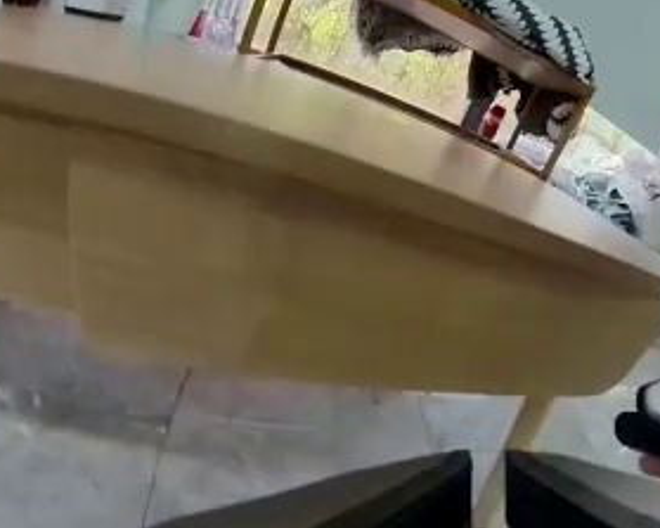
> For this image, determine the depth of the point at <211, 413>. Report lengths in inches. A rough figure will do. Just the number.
22
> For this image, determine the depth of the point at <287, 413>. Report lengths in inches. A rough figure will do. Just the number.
24
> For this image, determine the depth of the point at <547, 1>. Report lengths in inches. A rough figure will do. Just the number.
34
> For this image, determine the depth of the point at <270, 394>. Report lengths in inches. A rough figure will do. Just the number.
25
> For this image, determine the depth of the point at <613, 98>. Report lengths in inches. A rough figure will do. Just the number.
38
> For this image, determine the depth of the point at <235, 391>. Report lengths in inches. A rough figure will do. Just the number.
24
